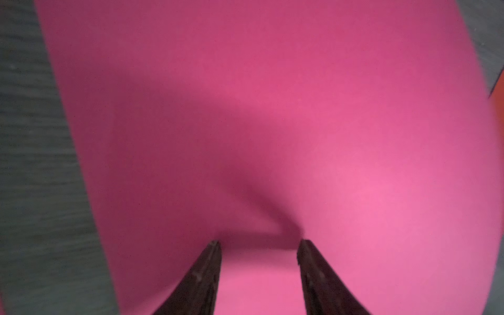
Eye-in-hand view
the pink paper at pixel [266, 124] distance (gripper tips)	0.06 metres
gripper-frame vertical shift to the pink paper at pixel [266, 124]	up: 0.06 metres
